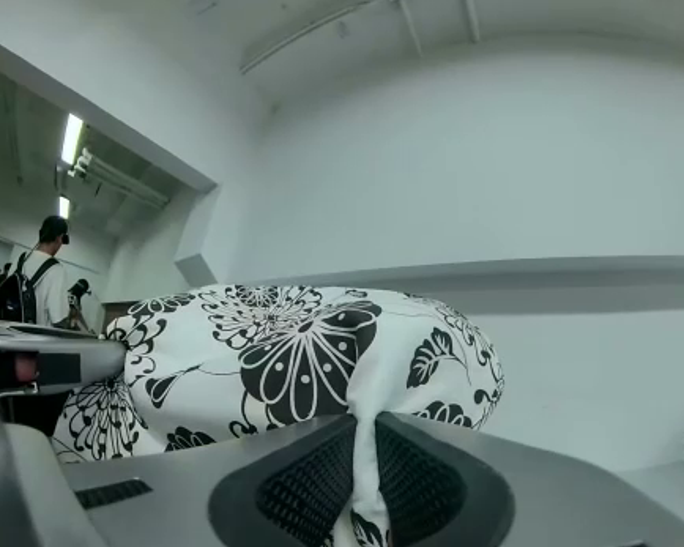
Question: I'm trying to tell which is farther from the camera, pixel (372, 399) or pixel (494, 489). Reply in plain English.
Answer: The more distant is pixel (372, 399).

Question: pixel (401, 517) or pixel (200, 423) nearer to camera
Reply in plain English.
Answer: I'd say pixel (401, 517).

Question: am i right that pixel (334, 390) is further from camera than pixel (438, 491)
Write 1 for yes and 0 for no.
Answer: 1

